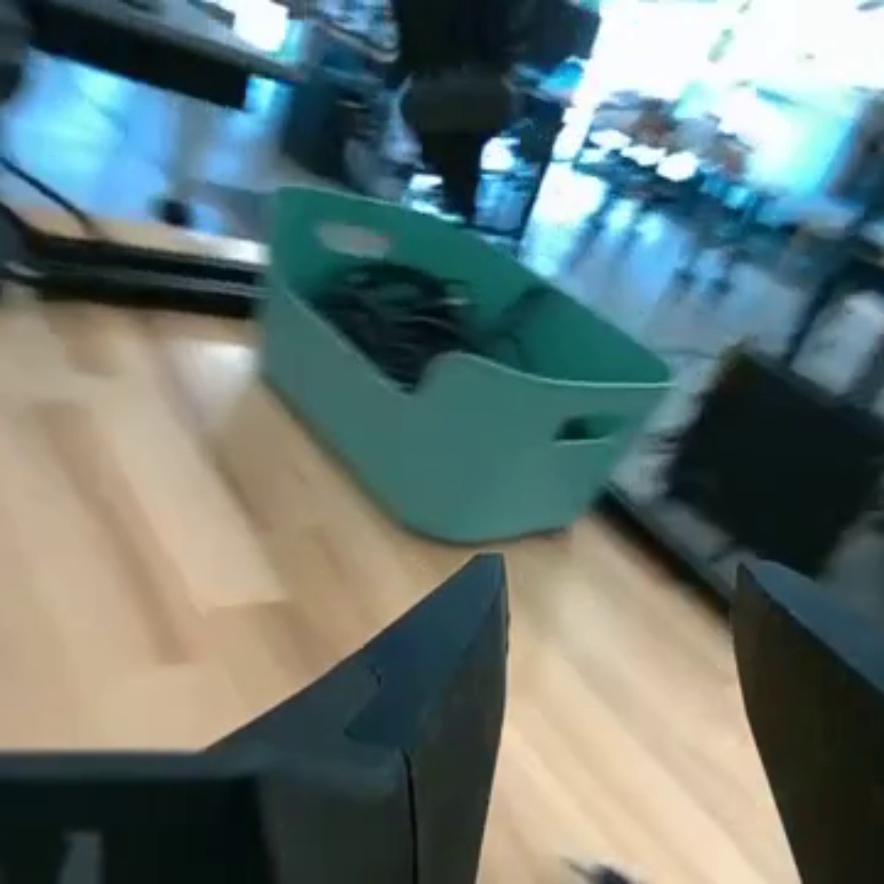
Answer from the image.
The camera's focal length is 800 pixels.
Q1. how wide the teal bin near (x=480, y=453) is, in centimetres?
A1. roughly 25.8 centimetres

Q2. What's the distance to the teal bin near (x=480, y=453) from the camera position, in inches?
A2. roughly 16.2 inches

